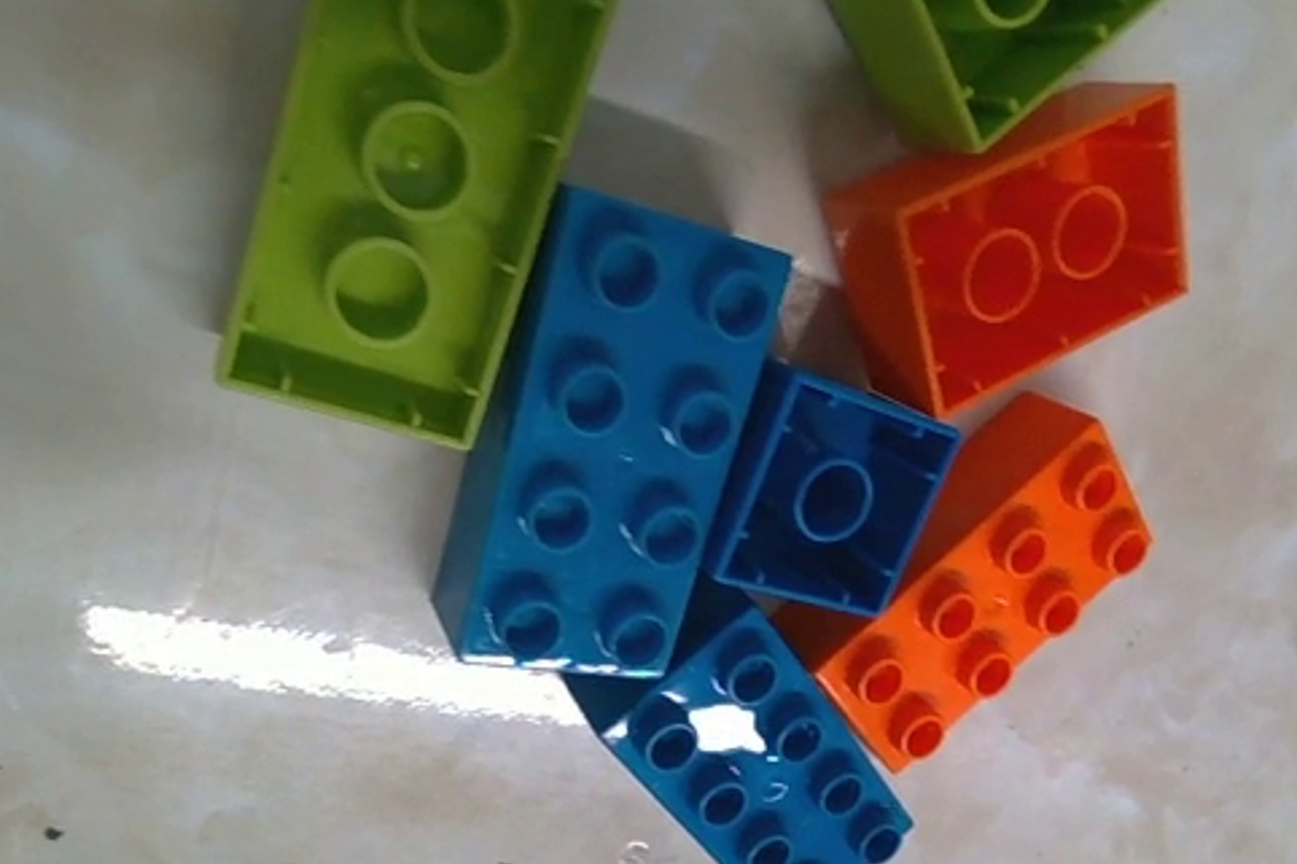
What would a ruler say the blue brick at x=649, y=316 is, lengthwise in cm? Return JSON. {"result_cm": 6.2}
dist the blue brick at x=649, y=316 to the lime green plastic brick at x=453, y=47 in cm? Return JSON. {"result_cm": 3.8}
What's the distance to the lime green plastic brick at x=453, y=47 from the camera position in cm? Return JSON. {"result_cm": 12.1}
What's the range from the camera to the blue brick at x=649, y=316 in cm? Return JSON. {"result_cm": 13.5}
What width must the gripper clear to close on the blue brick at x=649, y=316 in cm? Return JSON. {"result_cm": 3.3}
